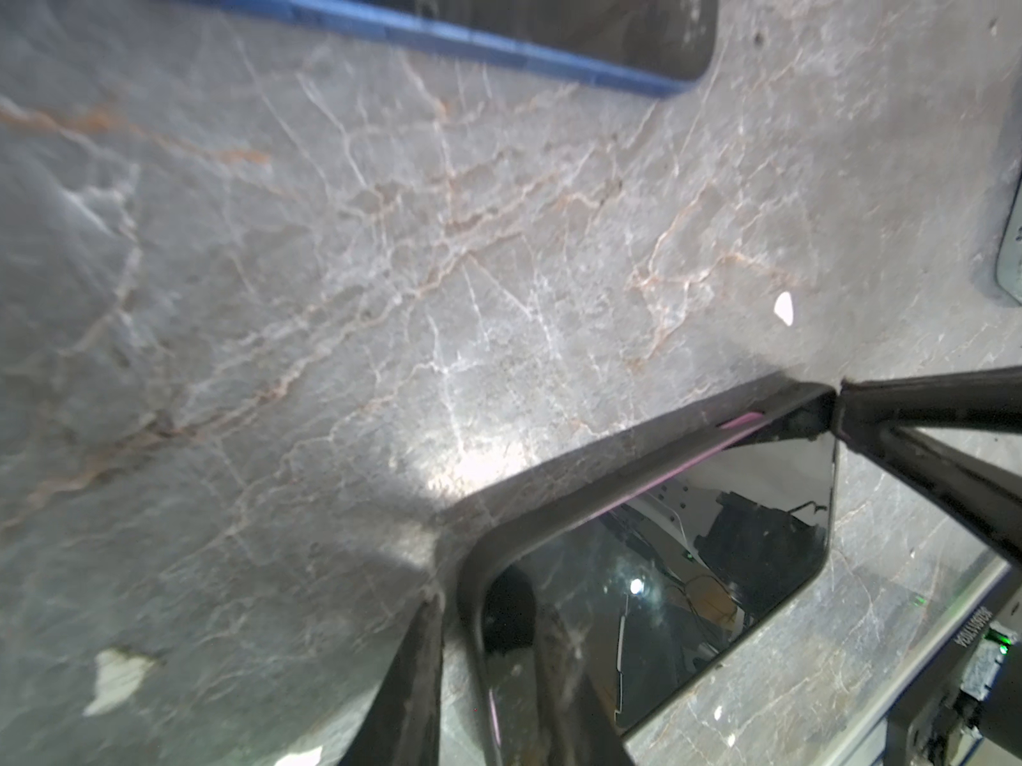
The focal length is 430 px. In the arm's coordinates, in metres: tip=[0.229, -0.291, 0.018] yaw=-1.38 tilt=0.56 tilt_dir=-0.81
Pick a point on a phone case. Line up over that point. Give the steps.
Phone case: at (658, 458)
Spot straight below the gripper: (486, 624)
Gap right in the picture ≈ 0.058 m
Gap up in the picture ≈ 0.025 m
Picture right, in the arm's axes = (cos(yaw), sin(yaw)) = (cos(-1.38), sin(-1.38)) = (0.190, -0.982)
Picture up, in the arm's axes = (-sin(yaw), cos(yaw)) = (0.982, 0.190)
Move = gap right × picture right + gap up × picture up = 0.058 × (0.190, -0.982) + 0.025 × (0.982, 0.190) = (0.036, -0.052) m
Target = tip + move = (0.229, -0.291) + (0.036, -0.052) = (0.265, -0.343) m
Distance to move = √(0.036² + (-0.052)²) = 0.063 m
Lined up before moving (within 0.02 m)? 0.063 ≥ 0.02, so no
